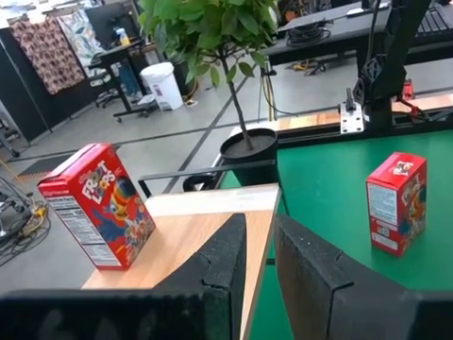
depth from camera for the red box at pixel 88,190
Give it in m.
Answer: 0.295 meters.
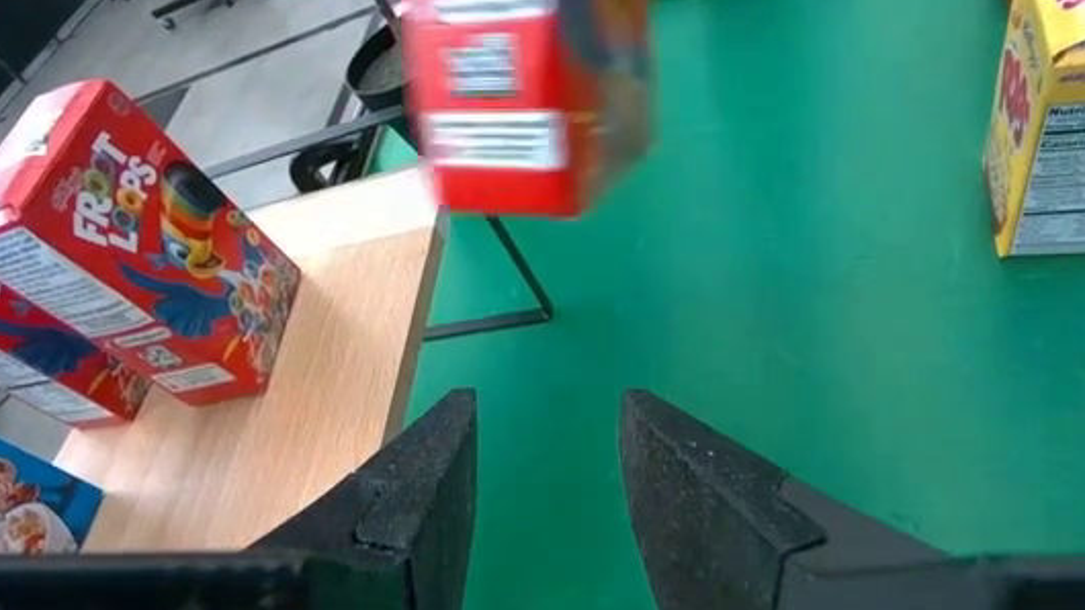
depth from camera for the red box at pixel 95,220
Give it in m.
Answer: 0.230 meters.
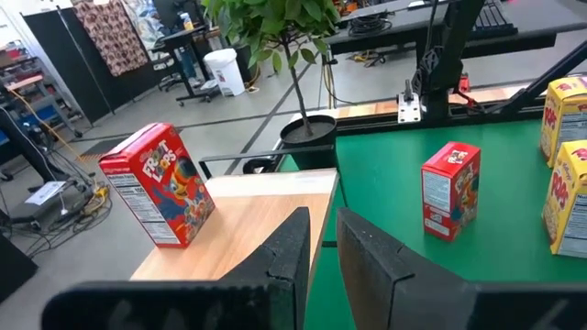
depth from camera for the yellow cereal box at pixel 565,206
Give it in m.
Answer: 0.331 meters.
